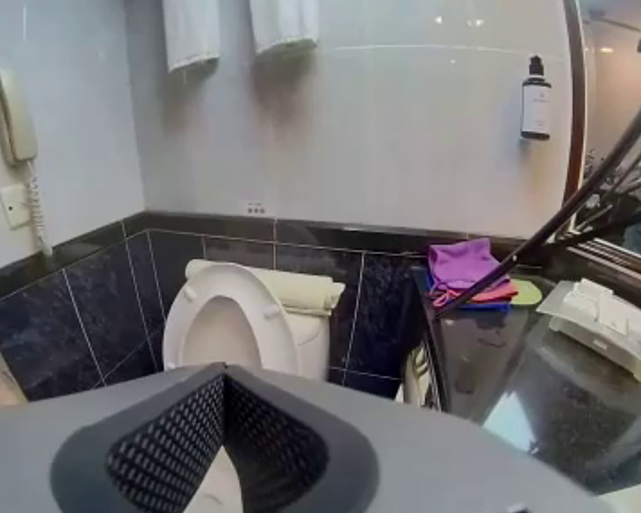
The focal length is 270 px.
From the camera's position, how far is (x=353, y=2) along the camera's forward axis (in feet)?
1.55

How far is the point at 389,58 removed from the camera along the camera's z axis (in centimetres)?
51.9

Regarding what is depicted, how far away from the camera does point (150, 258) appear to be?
2.705ft

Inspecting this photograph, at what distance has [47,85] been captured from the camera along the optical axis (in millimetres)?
337

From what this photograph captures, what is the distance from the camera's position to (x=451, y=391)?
1.210 feet

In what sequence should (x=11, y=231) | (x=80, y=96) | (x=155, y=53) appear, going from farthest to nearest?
(x=155, y=53) → (x=80, y=96) → (x=11, y=231)

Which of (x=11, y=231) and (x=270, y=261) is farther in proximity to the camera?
(x=270, y=261)

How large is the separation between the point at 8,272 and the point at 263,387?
66.9cm

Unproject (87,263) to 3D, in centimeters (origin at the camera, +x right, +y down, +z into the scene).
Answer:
(-61.8, 3.6, 55.5)

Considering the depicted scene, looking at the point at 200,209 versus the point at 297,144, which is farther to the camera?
the point at 200,209

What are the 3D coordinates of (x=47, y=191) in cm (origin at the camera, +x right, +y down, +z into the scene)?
(-61.7, -14.2, 40.5)

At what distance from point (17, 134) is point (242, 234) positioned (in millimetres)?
605

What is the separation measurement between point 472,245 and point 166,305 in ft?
3.24

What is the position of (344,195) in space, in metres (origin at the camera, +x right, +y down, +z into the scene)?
(0.061, -0.144, 0.658)

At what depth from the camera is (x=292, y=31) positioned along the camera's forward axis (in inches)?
16.76

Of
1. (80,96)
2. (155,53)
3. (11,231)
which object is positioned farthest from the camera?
(155,53)

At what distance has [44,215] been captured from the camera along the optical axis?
1.330 ft

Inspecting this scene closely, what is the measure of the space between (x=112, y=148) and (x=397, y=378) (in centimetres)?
110.8

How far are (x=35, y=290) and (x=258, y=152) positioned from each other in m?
0.66

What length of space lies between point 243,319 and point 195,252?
33.9cm

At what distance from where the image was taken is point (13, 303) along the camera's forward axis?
349 mm

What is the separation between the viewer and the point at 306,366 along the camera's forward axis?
0.66m

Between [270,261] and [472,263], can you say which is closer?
[472,263]
